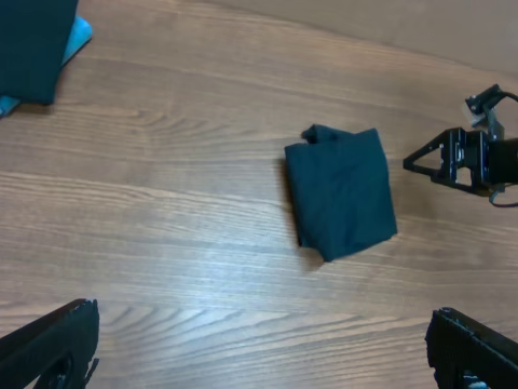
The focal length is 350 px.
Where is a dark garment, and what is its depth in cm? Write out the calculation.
Position in the image: (337, 165)
Opposite edges: (330, 129), (351, 253)
Size in pixels = sqrt((351 - 330)**2 + (253 - 129)**2) = 126 px
True size ~ 20.2 cm
Distance = focal length * true size / size in pixels = 350 * 20.2 / 126 = 56.1 cm
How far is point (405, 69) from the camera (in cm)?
71.6
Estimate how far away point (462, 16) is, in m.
0.66
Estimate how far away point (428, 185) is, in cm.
63.2
